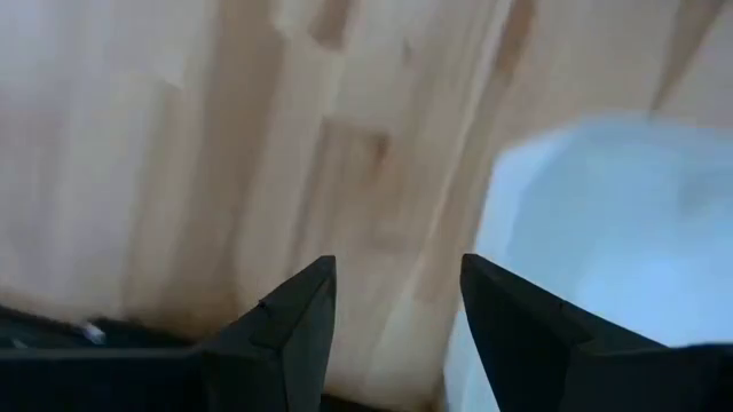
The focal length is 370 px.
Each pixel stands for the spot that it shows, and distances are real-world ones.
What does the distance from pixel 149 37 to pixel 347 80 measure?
0.392 feet

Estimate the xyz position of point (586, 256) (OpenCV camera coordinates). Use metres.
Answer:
(0.143, 0.032, 0.243)

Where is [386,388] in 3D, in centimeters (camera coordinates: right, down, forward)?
(1.2, 12.5, 25.7)

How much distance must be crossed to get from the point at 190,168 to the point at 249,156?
0.038m

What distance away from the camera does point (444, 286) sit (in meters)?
0.245

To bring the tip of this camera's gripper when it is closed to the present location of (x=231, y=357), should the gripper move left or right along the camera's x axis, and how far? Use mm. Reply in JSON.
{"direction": "left", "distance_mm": 26}

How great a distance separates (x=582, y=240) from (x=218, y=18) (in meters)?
0.265

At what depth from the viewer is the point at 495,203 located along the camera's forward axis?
236mm

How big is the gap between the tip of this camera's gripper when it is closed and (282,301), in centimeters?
4.5

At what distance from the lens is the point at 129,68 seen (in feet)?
0.719

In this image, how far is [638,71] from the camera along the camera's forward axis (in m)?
0.223

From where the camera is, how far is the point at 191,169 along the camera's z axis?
230 millimetres

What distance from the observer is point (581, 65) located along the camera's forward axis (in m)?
0.222

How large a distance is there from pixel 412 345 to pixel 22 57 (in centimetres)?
29.9

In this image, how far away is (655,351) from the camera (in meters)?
0.044

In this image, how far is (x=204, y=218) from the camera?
235 mm

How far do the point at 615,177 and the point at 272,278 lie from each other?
230mm

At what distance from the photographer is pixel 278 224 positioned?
0.775 feet

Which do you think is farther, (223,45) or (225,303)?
(225,303)

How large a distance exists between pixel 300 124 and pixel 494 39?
126mm

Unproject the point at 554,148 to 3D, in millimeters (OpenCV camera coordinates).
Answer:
(116, -38, 230)

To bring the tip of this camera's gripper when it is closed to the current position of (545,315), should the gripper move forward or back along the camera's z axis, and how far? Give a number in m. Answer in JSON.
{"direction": "back", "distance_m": 0.041}

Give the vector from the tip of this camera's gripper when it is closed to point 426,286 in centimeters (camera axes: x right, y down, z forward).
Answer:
(2.8, 3.2, 13.5)
